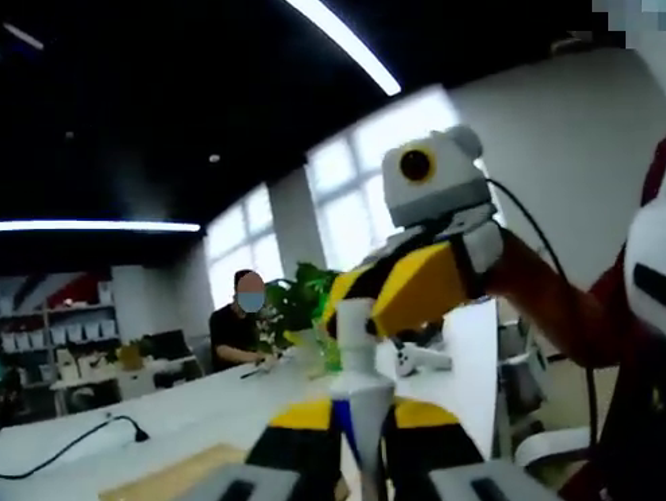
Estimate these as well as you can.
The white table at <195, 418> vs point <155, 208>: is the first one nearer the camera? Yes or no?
yes
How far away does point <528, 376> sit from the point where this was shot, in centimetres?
63.9
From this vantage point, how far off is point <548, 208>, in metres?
1.715
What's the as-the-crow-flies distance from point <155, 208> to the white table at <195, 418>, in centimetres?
411.6
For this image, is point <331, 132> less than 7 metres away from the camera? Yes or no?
yes
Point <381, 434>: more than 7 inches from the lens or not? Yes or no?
no
